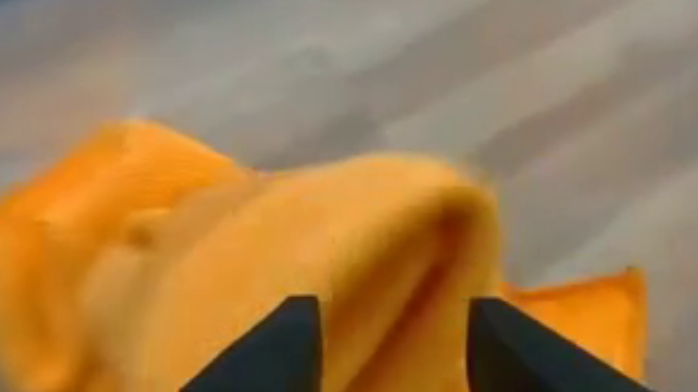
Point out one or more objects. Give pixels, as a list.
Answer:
- orange microfiber towel [283, 247]

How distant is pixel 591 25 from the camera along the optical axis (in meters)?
0.372

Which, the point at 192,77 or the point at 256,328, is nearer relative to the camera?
the point at 256,328

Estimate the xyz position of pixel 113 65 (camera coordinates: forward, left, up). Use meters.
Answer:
(0.277, 0.085, 0.047)

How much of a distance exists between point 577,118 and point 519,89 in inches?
1.25

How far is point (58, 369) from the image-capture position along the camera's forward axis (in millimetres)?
228

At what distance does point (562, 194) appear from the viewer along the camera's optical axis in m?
0.342

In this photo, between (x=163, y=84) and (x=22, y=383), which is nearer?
(x=22, y=383)

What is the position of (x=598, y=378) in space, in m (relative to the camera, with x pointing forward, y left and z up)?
(0.078, -0.025, -0.018)

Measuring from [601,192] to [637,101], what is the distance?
0.054m

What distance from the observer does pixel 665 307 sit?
0.351 m

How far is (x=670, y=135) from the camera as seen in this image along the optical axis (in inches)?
14.78

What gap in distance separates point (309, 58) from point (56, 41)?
0.095 meters

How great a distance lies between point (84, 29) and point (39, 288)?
0.097 metres

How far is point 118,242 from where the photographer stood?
9.42 inches

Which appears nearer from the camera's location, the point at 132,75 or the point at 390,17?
the point at 132,75

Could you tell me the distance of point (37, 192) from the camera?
0.806 ft

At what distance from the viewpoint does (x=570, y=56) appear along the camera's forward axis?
1.187 feet
